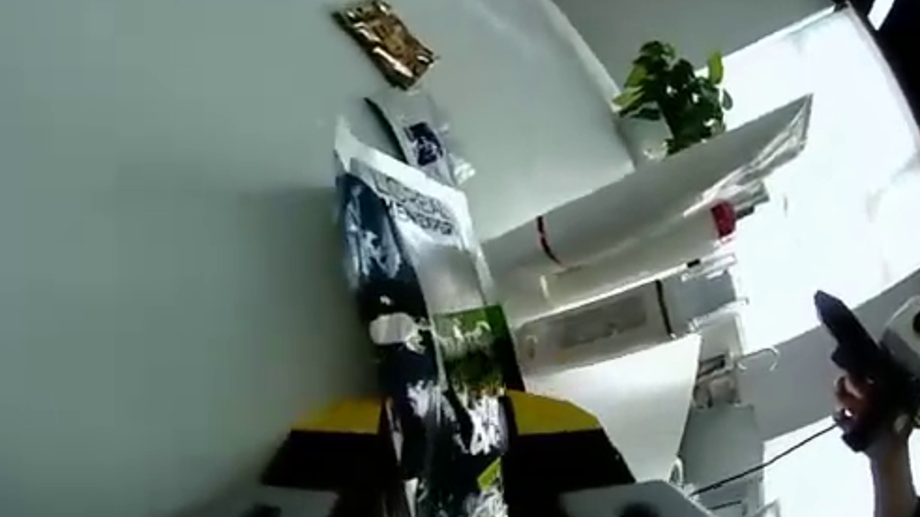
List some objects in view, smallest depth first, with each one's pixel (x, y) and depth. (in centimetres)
- white paper roll: [643, 205], 17.1 cm
- clear plastic packet: [416, 122], 20.9 cm
- green potted plant: [664, 98], 85.1 cm

